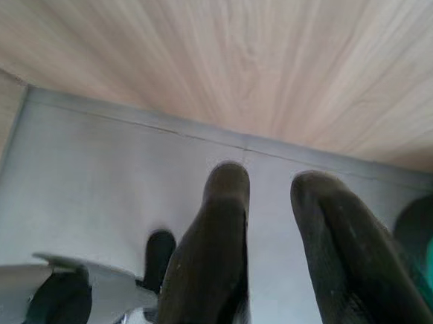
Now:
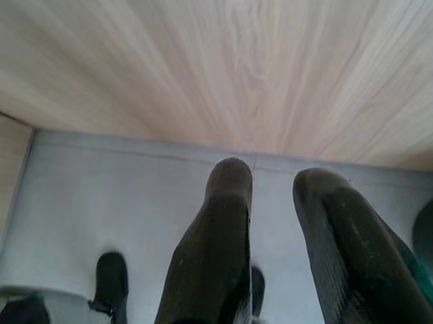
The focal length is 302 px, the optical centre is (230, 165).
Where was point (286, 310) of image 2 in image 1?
[261, 290]
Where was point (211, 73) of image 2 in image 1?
[203, 49]
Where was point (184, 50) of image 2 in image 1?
[175, 21]
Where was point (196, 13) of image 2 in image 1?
out of view
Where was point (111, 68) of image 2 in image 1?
[102, 32]
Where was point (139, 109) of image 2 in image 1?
[132, 78]
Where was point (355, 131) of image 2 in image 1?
[347, 124]
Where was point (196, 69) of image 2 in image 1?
[187, 43]
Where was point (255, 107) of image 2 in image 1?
[248, 88]
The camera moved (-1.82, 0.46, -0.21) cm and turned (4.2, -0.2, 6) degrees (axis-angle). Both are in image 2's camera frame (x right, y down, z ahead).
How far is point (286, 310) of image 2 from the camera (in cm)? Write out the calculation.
Match in image 1: (261, 290)
Lens distortion: small
Without the rotation = (261, 290) rotated by (-4.2, 0.2, -6) degrees = (278, 313)
Shift in x = 278 - 286 = -8 px, too small to triangulate
Estimated depth ≈ 61.4 cm
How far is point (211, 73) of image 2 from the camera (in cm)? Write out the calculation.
Match in image 1: (203, 49)
Lens distortion: small
Without the rotation = (203, 49) rotated by (-4.2, 0.2, -6) degrees = (194, 77)
Shift in x = 194 - 211 = -17 px
Pixels from centre = 194 - 230 = -36 px
Depth = (focal length * move right - pixels from centre * move ahead) / shift = (302 * (-1.82) - (-36) * (-0.21)) / (-17) = (-549.64 - 7.56) / (-17) = -557.2 / (-17) = 32.8 cm
